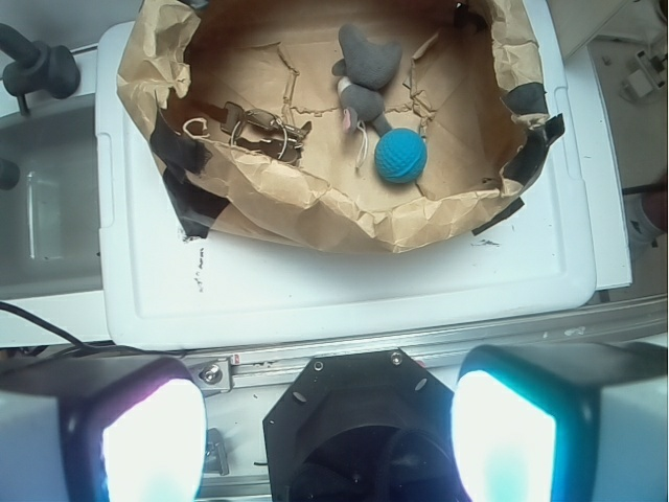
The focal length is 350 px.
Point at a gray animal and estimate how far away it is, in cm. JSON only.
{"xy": [366, 73], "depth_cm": 25.7}
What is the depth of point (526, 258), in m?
0.288
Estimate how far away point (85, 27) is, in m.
0.304
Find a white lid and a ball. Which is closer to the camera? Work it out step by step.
White lid: at (344, 282), depth ~ 28.8 cm
Ball: at (401, 157), depth ~ 25.9 cm
Depths: 25.9 < 28.8
Answer: ball
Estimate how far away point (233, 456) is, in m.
0.289
